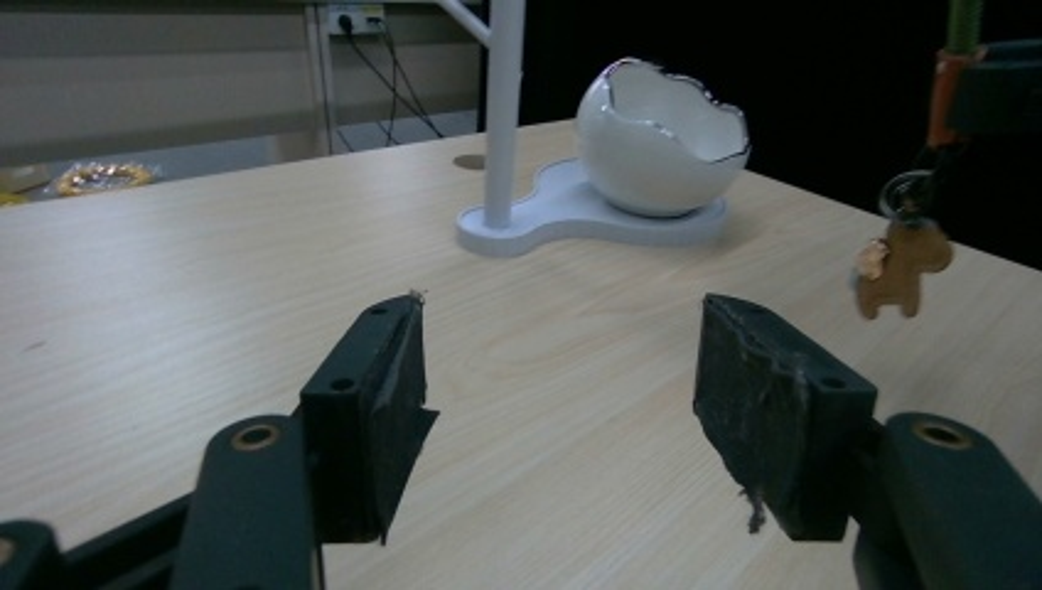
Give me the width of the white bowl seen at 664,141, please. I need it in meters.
0.122 meters or so.

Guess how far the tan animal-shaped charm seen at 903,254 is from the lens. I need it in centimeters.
Estimated at 23.2 centimeters.

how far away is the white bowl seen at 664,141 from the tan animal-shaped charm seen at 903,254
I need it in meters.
I get 0.169 meters.

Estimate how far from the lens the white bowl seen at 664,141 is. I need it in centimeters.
Approximately 35.9 centimeters.

